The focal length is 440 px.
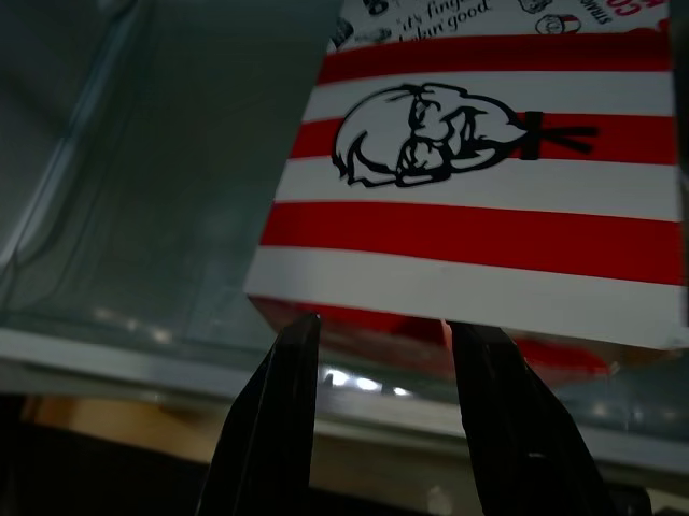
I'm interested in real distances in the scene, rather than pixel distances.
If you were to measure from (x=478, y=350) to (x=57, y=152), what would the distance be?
0.27m

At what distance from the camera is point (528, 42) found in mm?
133

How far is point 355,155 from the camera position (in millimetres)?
133

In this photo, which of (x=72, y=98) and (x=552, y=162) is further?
(x=72, y=98)

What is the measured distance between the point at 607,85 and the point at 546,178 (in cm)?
3.5

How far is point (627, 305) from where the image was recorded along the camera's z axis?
0.326 ft

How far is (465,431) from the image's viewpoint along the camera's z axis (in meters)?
0.09

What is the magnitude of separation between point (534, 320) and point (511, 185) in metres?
0.04

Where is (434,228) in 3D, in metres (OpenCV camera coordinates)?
(0.024, -0.007, 0.117)

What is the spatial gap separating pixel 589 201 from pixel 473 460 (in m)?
0.07

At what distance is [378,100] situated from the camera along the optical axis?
139mm

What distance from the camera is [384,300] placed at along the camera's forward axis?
114 mm

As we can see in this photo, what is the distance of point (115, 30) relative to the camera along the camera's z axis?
0.942 ft

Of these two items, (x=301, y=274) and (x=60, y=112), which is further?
(x=60, y=112)

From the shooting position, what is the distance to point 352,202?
0.418 feet

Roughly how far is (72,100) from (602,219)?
293 millimetres

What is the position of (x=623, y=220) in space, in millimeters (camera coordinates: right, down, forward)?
(68, -8, 106)

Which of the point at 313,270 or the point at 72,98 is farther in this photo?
the point at 72,98

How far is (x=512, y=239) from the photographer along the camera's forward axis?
0.11 meters

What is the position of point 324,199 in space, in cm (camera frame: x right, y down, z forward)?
(-0.6, -1.6, 13.1)
